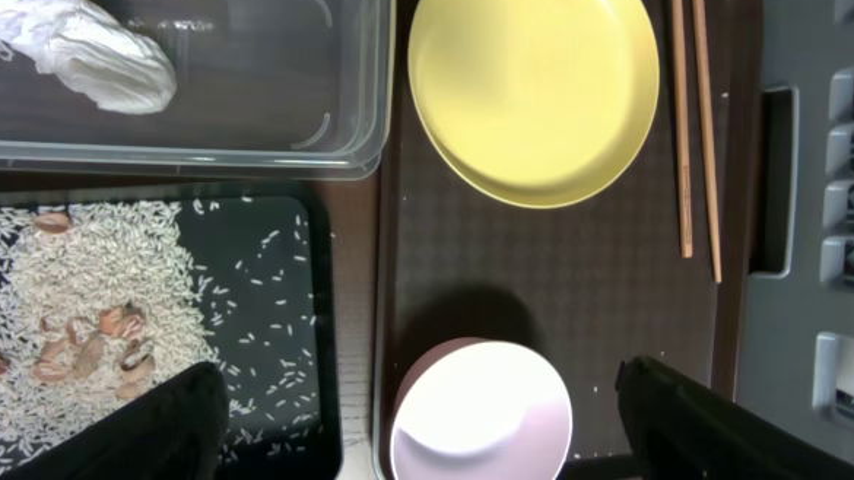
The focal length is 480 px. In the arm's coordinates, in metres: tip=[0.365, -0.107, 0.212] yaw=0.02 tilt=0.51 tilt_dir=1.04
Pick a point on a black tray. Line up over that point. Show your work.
Black tray: at (244, 219)
Spot straight below the gripper: (321, 259)
Offset right in the image ≈ -0.046 m
Offset up in the image ≈ 0.026 m
Image right, in the arm's axes = (cos(yaw), sin(yaw)) = (cos(0.02), sin(0.02)) = (1.000, 0.020)
Image up, in the arm's axes = (-sin(yaw), cos(yaw)) = (-0.020, 1.000)
Move = offset right · image right + offset up · image up = -0.046 · (1.000, 0.020) + 0.026 · (-0.020, 1.000) = (-0.047, 0.025) m
New position = tip + move = (0.365, -0.107) + (-0.047, 0.025) = (0.318, -0.082) m
Distance to move = √((-0.047)² + 0.025²) = 0.053 m
Lined up to begin with (within 0.02 m)? 0.053 ≥ 0.02, so no
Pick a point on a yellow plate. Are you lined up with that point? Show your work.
Yellow plate: at (533, 50)
Spot straight below the gripper: (321, 259)
Offset right in the image ≈ 0.145 m
Offset up in the image ≈ 0.145 m
Image right, in the arm's axes = (cos(yaw), sin(yaw)) = (cos(0.02), sin(0.02)) = (1.000, 0.020)
Image up, in the arm's axes = (-sin(yaw), cos(yaw)) = (-0.020, 1.000)
Move = offset right · image right + offset up · image up = 0.145 · (1.000, 0.020) + 0.145 · (-0.020, 1.000) = (0.142, 0.148) m
New position = tip + move = (0.365, -0.107) + (0.142, 0.148) = (0.507, 0.041) m
Distance to move = √(0.142² + 0.148²) = 0.205 m
Lined up (within 0.02 m)? 0.205 ≥ 0.02, so no
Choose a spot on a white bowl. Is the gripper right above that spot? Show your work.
White bowl: at (483, 416)
Spot straight below the gripper: (321, 259)
Offset right in the image ≈ 0.112 m
Offset up in the image ≈ -0.112 m
Image right, in the arm's axes = (cos(yaw), sin(yaw)) = (cos(0.02), sin(0.02)) = (1.000, 0.020)
Image up, in the arm's axes = (-sin(yaw), cos(yaw)) = (-0.020, 1.000)
Move = offset right · image right + offset up · image up = 0.112 · (1.000, 0.020) + (-0.112) · (-0.020, 1.000) = (0.114, -0.110) m
New position = tip + move = (0.365, -0.107) + (0.114, -0.110) = (0.479, -0.217) m
Distance to move = √(0.114² + (-0.110)²) = 0.158 m
Lined up (within 0.02 m)? 0.158 ≥ 0.02, so no
